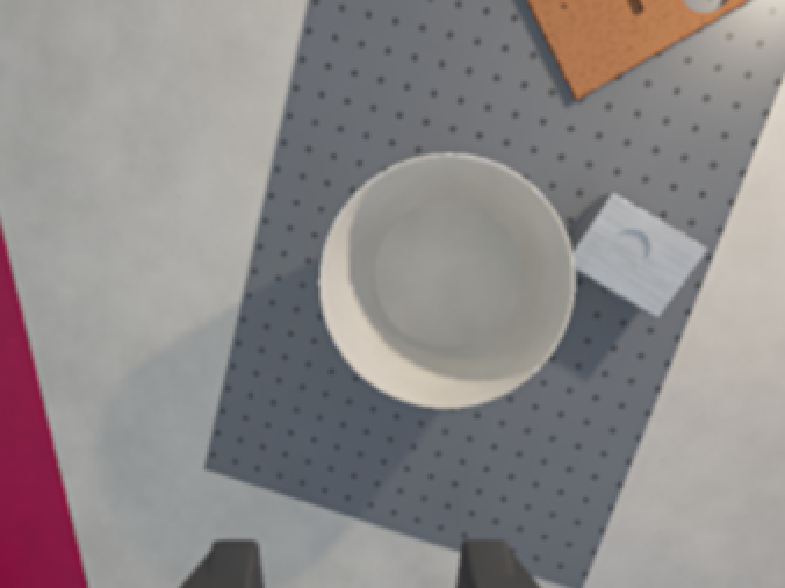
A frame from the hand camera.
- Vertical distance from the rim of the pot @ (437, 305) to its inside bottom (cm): 11.3 cm
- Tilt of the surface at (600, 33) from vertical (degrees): 90 deg
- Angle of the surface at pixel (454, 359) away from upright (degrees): 15 deg
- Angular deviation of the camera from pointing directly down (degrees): 8 deg
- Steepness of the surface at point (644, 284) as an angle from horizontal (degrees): 0 deg
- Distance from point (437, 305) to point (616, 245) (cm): 15.1 cm
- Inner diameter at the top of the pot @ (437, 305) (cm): 17.0 cm
